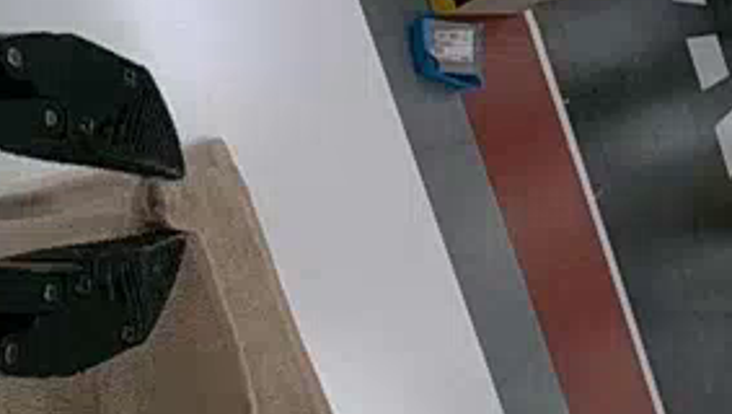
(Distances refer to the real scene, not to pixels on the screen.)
| est. distance pixel (536, 384) to pixel (658, 71) | 3.42 metres |
| distance camera to pixel (697, 241) | 4.17 metres |
| 3D dist pixel (541, 182) to pixel (505, 187) | 0.34 metres |
